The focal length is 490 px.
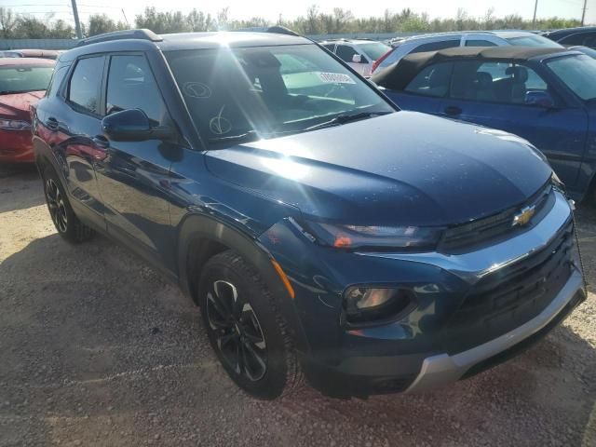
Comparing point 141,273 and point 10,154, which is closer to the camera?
point 141,273

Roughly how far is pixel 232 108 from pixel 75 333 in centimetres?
180

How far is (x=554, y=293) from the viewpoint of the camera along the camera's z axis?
2.20 meters

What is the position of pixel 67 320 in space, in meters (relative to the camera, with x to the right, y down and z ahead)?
(-1.58, 0.67, 3.35)

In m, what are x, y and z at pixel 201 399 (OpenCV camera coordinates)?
(-0.50, 0.92, 2.55)

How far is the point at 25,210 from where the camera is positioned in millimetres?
5695

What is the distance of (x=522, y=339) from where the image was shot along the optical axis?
2035 mm

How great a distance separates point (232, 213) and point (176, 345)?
4.04 ft

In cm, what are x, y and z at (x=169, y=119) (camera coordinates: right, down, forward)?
(-70, -56, 265)

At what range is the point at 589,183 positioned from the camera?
430 cm

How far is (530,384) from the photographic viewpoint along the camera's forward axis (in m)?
2.49

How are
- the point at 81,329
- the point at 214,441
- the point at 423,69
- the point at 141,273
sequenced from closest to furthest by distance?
the point at 214,441
the point at 81,329
the point at 141,273
the point at 423,69

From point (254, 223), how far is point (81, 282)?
7.93ft

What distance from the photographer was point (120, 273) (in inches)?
157

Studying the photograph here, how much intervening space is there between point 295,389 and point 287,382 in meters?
0.10

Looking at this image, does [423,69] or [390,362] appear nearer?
[390,362]

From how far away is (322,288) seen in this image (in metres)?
1.86

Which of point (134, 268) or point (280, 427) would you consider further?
point (134, 268)

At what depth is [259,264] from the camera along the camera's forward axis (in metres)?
2.08

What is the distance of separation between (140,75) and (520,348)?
8.44 feet

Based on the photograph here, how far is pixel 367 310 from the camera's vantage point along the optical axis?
6.15 feet

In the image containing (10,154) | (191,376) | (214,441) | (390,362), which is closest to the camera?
(390,362)

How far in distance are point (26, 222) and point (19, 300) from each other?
1.98m
